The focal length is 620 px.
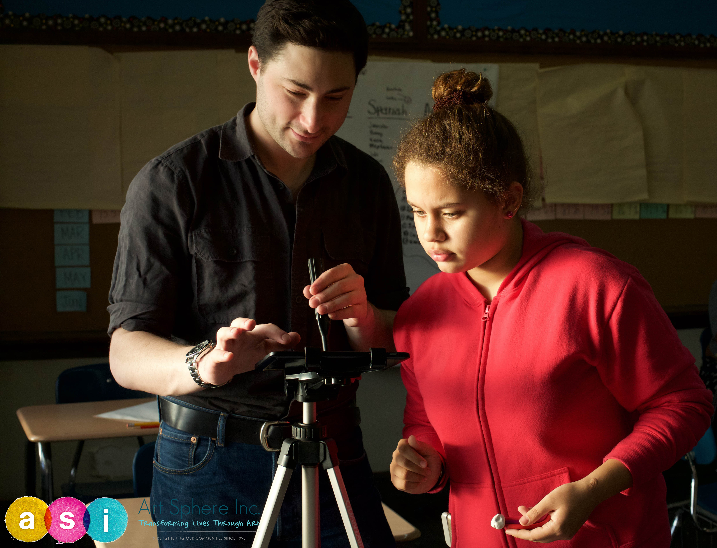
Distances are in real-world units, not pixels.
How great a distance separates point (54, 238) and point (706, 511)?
288 centimetres

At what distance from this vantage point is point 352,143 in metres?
3.16

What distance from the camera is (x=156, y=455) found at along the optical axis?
4.00 feet

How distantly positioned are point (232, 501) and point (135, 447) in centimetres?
208

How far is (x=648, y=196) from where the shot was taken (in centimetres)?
333

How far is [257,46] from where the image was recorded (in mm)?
1164

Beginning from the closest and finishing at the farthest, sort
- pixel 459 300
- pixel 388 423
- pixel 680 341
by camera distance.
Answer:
pixel 680 341 < pixel 459 300 < pixel 388 423

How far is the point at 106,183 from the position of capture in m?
2.84

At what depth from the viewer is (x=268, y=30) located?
1.11 meters

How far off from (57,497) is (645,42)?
12.2ft

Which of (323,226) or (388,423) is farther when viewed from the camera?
(388,423)

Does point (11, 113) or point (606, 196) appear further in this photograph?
point (606, 196)

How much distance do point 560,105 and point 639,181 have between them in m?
0.60

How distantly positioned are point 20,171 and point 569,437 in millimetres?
2684

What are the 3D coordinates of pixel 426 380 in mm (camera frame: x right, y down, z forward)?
(115, 182, 1052)

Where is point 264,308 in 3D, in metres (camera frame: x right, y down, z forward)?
(-0.18, 0.07, 1.17)

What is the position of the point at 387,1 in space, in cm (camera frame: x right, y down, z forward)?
(14, -135, 304)

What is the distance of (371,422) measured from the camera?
325 cm

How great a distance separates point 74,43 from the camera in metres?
2.76

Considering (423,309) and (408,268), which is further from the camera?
(408,268)

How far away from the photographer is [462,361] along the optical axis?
3.32 feet

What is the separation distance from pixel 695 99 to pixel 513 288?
299 centimetres

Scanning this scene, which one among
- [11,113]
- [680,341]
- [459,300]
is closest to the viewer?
[680,341]
